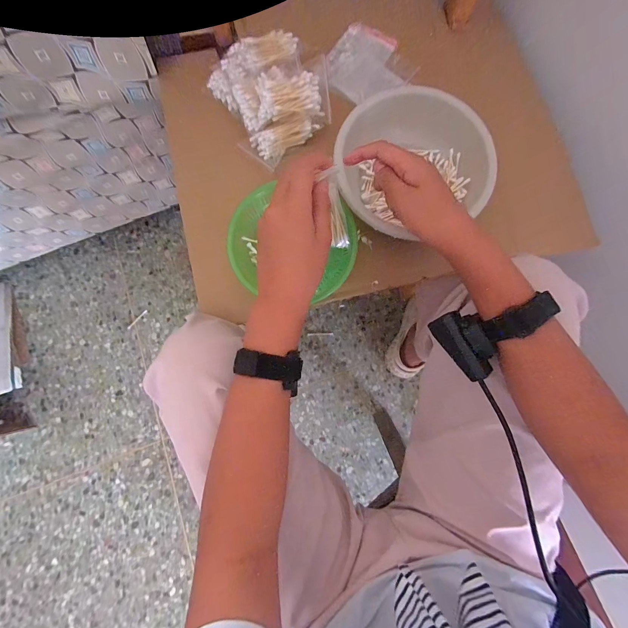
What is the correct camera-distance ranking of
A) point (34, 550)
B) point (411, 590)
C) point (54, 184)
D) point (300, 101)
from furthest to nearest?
1. point (34, 550)
2. point (54, 184)
3. point (300, 101)
4. point (411, 590)

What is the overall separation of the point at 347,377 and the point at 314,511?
0.495 meters

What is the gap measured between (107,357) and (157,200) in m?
0.451

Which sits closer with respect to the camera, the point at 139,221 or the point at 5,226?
the point at 5,226

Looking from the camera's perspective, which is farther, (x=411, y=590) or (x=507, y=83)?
(x=507, y=83)

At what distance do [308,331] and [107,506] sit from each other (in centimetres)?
68.2

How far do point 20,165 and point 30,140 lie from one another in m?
0.065

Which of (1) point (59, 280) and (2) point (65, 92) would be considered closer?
(2) point (65, 92)

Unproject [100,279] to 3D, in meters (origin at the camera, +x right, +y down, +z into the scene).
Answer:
(-0.625, -0.102, 0.882)

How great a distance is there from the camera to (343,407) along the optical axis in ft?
2.663

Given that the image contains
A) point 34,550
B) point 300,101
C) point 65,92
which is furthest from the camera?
point 34,550

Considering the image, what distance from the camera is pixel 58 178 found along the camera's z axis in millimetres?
624

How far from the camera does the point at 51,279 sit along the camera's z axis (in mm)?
885

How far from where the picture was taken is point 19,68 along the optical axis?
42.6 centimetres

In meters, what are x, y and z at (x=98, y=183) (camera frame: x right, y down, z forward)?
(-0.483, -0.293, 0.678)

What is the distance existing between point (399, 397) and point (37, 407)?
97.8 cm

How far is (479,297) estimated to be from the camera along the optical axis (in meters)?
0.285

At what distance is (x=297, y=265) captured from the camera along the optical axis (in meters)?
0.286

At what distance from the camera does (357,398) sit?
0.816 m

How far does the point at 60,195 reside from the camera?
0.661m

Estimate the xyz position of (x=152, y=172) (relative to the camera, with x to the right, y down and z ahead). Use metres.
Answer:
(-0.383, -0.334, 0.713)

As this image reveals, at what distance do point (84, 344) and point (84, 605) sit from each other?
0.638 m

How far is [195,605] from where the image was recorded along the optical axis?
217 mm
